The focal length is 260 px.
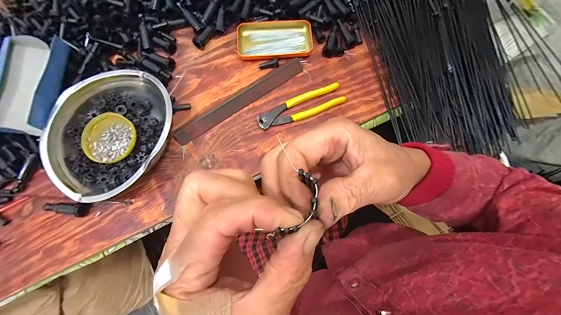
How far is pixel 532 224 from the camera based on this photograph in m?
0.24

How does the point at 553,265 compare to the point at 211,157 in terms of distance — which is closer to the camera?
the point at 553,265

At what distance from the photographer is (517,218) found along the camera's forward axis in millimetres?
255

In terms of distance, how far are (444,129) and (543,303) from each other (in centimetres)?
35.0

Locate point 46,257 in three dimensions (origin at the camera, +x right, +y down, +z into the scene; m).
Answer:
(-0.374, 0.160, 0.413)

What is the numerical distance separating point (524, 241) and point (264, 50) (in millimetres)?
470

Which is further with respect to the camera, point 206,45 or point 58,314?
point 58,314

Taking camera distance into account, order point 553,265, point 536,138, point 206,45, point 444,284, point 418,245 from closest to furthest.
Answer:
point 553,265 → point 444,284 → point 418,245 → point 206,45 → point 536,138

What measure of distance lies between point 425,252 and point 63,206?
52.5cm

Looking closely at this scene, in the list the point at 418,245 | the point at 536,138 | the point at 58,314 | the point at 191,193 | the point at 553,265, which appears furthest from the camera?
the point at 58,314

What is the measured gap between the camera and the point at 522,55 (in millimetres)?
544

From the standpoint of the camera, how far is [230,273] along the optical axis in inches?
6.78

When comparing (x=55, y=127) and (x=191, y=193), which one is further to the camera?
(x=55, y=127)

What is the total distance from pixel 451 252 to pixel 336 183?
0.17 m

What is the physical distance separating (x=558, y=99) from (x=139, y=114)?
33.27 inches

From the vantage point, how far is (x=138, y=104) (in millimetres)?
463

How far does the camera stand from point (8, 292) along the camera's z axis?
407 millimetres

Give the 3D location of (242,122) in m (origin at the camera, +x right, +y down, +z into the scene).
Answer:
(-0.069, -0.065, 0.474)

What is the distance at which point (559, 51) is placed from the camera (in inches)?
21.34

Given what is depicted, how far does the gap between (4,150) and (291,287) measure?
0.59 m

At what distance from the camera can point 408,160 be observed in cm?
19.4

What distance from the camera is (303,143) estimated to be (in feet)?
0.53

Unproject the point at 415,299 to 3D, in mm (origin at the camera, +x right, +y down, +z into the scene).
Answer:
(119, 124, 226)
